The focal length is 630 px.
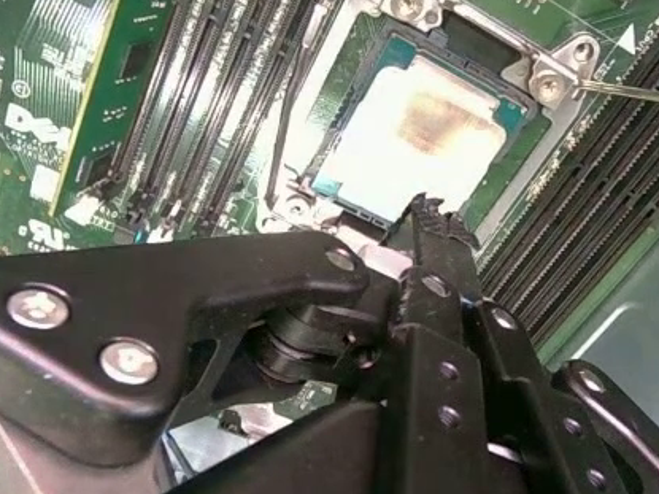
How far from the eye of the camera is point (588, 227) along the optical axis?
0.662ft

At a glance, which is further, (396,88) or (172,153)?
(172,153)

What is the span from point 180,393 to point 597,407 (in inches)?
2.90

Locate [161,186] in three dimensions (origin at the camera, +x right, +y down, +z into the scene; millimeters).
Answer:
(-52, -19, 203)

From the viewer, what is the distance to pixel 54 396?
0.07 metres

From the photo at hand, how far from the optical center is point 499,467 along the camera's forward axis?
8.6cm

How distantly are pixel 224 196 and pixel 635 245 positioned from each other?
13.8 centimetres

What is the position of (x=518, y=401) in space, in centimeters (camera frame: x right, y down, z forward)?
(3.0, 2.4, 9.6)

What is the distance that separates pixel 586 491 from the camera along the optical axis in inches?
3.01

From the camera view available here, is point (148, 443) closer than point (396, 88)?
Yes

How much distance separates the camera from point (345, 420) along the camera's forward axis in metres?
0.08

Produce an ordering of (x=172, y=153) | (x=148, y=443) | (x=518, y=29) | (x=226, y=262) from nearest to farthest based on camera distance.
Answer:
(x=148, y=443), (x=226, y=262), (x=518, y=29), (x=172, y=153)

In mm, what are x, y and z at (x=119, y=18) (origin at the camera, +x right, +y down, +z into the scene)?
(-48, -52, 151)

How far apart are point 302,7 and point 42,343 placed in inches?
5.26

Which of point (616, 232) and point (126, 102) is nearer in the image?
point (126, 102)

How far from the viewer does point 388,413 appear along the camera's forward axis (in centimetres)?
8.2

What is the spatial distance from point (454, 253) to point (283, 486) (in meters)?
0.09

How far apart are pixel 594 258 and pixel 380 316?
126 millimetres

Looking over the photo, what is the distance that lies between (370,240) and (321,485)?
5.53 inches

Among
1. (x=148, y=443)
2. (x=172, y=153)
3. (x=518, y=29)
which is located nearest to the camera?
(x=148, y=443)

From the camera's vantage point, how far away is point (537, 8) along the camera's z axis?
17.1cm

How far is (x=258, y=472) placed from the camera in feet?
0.22

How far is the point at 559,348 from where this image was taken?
22.9cm
